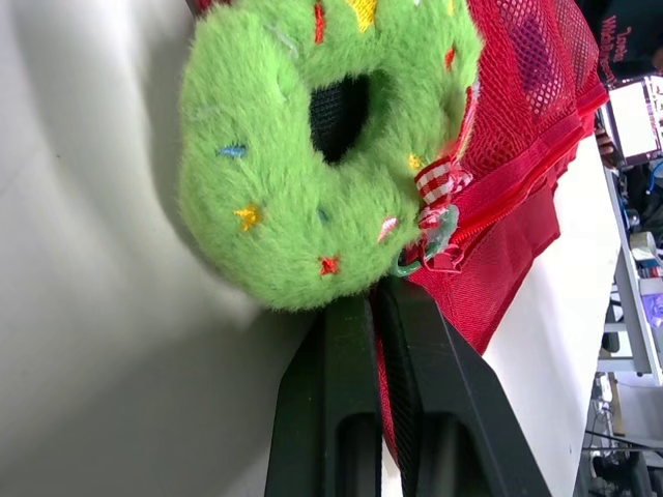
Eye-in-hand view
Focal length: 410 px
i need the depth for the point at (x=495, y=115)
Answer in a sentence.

From the viewpoint of this photo, the point at (x=495, y=115) is 0.114 m away.

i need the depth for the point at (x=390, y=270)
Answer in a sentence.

From the viewpoint of this photo, the point at (x=390, y=270) is 0.086 m away.

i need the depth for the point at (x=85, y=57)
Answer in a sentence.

From the viewpoint of this photo, the point at (x=85, y=57) is 0.064 m away.

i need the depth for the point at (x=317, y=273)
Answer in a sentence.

From the viewpoint of this photo, the point at (x=317, y=273) is 0.072 m away.

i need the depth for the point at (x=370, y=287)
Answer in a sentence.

From the viewpoint of this photo, the point at (x=370, y=287) is 0.084 m away.

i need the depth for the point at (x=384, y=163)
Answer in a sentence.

From the viewpoint of this photo, the point at (x=384, y=163) is 0.080 m away.

